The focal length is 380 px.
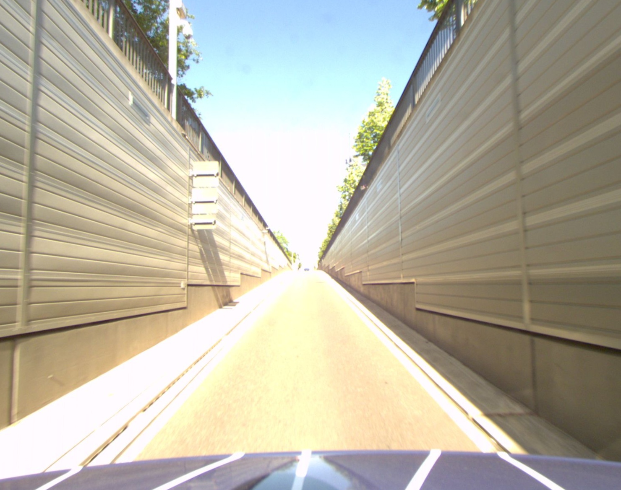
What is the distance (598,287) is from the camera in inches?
107

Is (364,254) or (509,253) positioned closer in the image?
(509,253)

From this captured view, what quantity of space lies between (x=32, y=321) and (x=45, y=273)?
1.70 ft

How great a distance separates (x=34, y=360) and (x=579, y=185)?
5166mm

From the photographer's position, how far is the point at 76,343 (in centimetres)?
449

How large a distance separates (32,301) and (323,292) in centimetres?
1465

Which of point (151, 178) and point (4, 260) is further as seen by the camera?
point (151, 178)

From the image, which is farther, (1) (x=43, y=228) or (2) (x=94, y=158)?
(2) (x=94, y=158)

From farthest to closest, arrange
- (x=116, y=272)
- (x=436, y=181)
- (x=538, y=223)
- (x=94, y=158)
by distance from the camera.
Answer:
(x=436, y=181) > (x=116, y=272) > (x=94, y=158) > (x=538, y=223)

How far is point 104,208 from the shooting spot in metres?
5.17

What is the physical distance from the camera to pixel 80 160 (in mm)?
4691

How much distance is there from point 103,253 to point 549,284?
5.20 m

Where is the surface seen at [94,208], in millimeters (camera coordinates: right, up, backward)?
(-2800, 457, -4926)

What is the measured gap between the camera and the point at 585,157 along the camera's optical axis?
2847 mm

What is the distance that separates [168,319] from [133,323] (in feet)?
5.07

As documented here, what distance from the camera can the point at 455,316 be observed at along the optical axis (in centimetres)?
538

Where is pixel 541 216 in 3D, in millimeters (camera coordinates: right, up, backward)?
(2019, 247, -3381)

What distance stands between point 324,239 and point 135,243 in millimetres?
62749

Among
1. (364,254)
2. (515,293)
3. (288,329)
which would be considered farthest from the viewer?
(364,254)

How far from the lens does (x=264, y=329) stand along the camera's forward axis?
921cm

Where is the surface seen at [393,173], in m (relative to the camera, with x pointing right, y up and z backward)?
(1.97, 1.70, -9.22)

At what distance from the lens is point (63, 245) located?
4.31 metres

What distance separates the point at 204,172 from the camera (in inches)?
353
